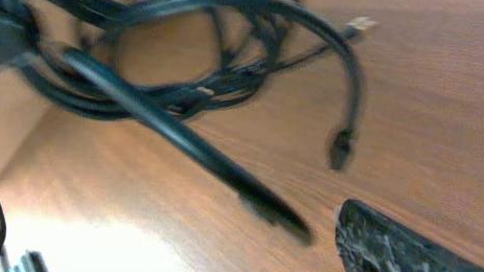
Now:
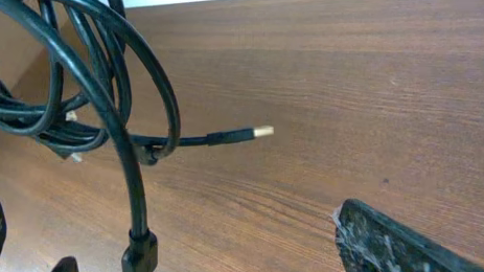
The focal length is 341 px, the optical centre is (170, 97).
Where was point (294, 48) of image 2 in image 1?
[440, 9]
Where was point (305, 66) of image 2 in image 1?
[457, 36]
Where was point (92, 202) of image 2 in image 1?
[166, 175]
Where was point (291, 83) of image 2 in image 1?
[429, 59]
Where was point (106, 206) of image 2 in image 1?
[179, 183]
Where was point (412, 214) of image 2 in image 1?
out of view
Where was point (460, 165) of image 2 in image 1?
out of view
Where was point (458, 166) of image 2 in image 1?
out of view
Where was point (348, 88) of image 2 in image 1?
out of view
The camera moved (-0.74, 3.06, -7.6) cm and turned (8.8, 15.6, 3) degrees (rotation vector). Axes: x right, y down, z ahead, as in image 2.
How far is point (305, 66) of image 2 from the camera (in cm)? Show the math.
In image 1: (457, 36)
Lens distortion: small
Without the rotation = (457, 36) rotated by (-8.8, -15.6, -3) degrees = (321, 84)
Parallax in y = 84 - 66 = 18 px
Pixels from centre = 84 - 97 = -13 px
Depth = (focal length · move down - pixels from centre · move ahead) / parallax = (341 · 3.06 - (-13) · (-7.6)) / 18 = (1043.46 - 98.8) / 18 = 944.66 / 18 = 52.5 cm
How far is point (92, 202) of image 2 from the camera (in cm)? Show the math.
In image 1: (166, 175)
Lens distortion: small
Without the rotation = (166, 175) rotated by (-8.8, -15.6, -3) degrees = (74, 240)
Parallax in y = 240 - 202 = 38 px
Pixels from centre = 240 - 97 = 143 px
Depth = (focal length · move down - pixels from centre · move ahead) / parallax = (341 · 3.06 - 143 · (-7.6)) / 38 = (1043.46 - (-1086.8)) / 38 = 2130.26 / 38 = 56.1 cm
